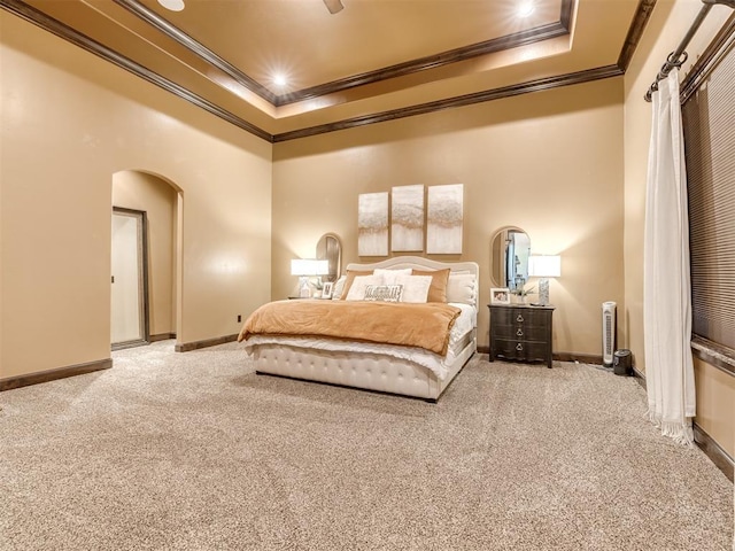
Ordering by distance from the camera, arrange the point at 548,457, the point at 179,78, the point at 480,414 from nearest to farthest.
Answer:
the point at 548,457 < the point at 480,414 < the point at 179,78

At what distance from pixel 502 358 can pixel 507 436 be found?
2079mm

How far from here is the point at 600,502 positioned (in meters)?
1.65

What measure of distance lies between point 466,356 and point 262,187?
13.9 ft

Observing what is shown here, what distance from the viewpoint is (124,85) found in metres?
4.08

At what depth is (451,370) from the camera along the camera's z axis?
10.9 feet

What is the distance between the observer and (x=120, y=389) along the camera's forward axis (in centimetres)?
325

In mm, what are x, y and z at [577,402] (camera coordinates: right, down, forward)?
(1692, 1025, 2945)

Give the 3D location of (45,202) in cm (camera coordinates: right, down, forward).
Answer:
(-301, -68, 341)

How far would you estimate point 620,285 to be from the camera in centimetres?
412

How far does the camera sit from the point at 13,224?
3.20 m

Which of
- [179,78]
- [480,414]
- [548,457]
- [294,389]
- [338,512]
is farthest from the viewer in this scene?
[179,78]

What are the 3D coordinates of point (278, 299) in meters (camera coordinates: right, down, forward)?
(-1.50, 0.40, 6.16)

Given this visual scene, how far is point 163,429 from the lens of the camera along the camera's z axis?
239cm

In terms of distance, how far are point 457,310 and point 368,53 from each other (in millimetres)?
3122

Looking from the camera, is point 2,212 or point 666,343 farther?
point 2,212

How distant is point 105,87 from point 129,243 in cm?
226

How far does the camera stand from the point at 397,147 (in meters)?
5.30

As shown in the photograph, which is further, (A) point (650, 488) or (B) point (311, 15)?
(B) point (311, 15)

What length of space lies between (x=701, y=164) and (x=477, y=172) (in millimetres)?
2716

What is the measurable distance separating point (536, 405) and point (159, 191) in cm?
592

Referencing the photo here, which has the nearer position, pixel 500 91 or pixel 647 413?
pixel 647 413

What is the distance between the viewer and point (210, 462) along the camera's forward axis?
78.5 inches
